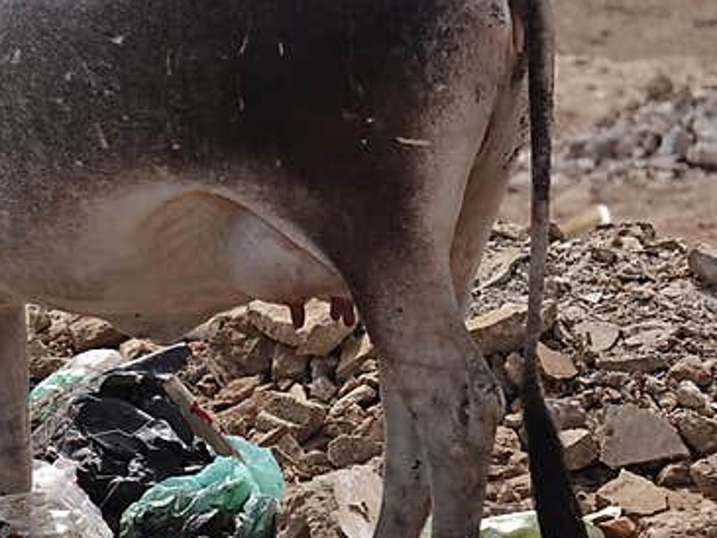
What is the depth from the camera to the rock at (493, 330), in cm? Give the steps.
Opposite edges: (468, 327), (525, 327)
Real size across the line of sight ≈ 17.9 cm
Size in pixels = 525 - 468 = 57 px
Focal length ≈ 5370 px
Distance from the camera = focal length × real size / size in pixels = 5370 × 17.9 / 57 = 1686.4 cm
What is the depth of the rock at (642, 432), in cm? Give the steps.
Opposite edges: (598, 448), (687, 448)
Real size across the line of sight ≈ 27.8 cm
Size in pixels = 687 - 598 = 89 px
Distance from the camera = focal length × real size / size in pixels = 5370 × 27.8 / 89 = 1677.4 cm
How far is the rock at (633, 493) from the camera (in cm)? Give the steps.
Opposite edges: (607, 482), (666, 510)
Real size across the line of sight ≈ 19.7 cm
Size in pixels = √((666 - 607)² + (510 - 482)²) = 65 px
Distance from the camera = focal length × real size / size in pixels = 5370 × 19.7 / 65 = 1627.5 cm
